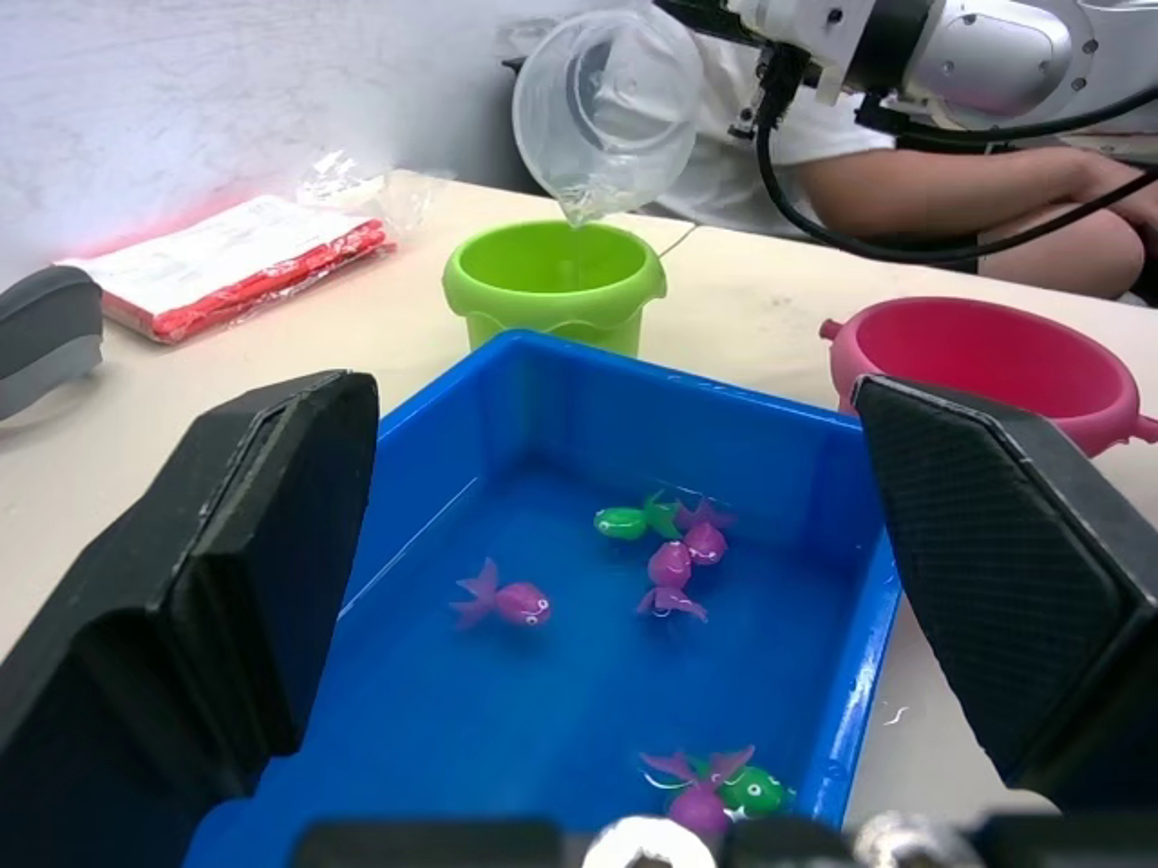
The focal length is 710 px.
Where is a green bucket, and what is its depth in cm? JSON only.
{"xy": [552, 272], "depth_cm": 43.3}
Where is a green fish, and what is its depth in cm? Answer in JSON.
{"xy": [621, 523], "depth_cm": 30.6}
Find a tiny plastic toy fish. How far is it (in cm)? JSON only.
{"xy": [670, 568], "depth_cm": 28.3}
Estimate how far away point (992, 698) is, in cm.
7.0
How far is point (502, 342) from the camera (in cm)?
32.1
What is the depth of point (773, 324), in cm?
50.1
